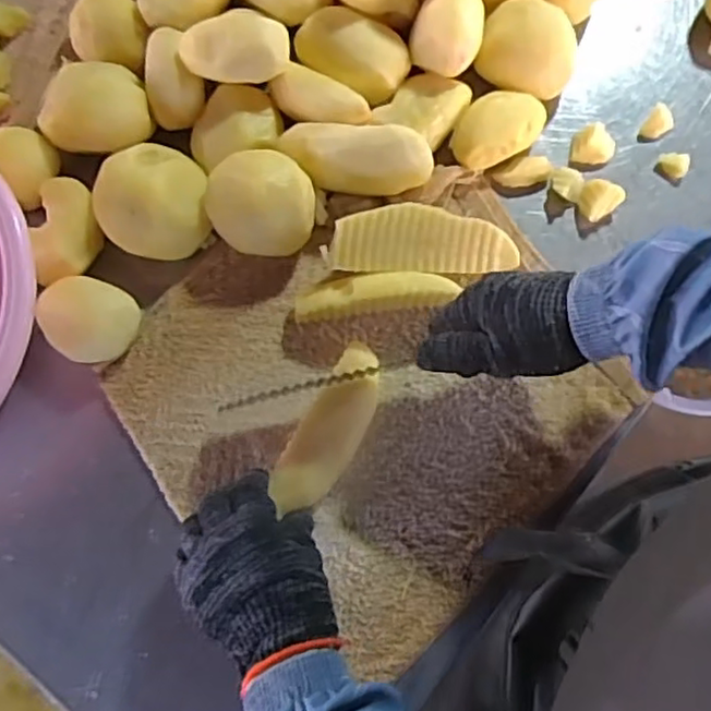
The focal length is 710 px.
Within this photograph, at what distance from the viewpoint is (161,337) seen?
0.541 meters

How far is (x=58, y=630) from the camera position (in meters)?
0.503

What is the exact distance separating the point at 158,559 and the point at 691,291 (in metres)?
0.396

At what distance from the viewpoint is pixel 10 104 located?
57.2 cm

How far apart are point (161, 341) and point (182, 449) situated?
0.084 meters

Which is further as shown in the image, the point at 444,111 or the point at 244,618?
the point at 444,111

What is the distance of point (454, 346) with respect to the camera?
0.450 meters

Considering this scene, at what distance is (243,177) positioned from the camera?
510 millimetres

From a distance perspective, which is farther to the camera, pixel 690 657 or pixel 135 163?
pixel 135 163

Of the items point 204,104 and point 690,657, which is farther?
point 204,104

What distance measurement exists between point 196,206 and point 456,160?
0.672 ft

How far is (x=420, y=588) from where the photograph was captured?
511mm

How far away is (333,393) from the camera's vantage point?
1.663 ft

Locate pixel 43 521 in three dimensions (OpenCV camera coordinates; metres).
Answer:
(-0.227, 0.121, 0.518)

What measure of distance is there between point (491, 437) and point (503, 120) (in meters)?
0.246

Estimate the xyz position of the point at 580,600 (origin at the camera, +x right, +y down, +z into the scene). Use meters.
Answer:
(0.116, 0.126, 0.368)

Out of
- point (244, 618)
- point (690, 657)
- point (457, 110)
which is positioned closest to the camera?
point (690, 657)

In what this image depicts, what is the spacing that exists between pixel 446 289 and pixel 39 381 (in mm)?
310

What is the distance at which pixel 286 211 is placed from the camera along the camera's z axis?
1.668ft

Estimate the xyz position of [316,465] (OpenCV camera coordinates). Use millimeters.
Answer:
(-28, 78, 508)

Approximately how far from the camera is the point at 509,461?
20.91 inches

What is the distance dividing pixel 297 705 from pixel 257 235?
0.310 meters

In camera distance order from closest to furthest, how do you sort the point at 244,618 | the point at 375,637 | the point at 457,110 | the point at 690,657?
the point at 690,657 < the point at 244,618 < the point at 375,637 < the point at 457,110
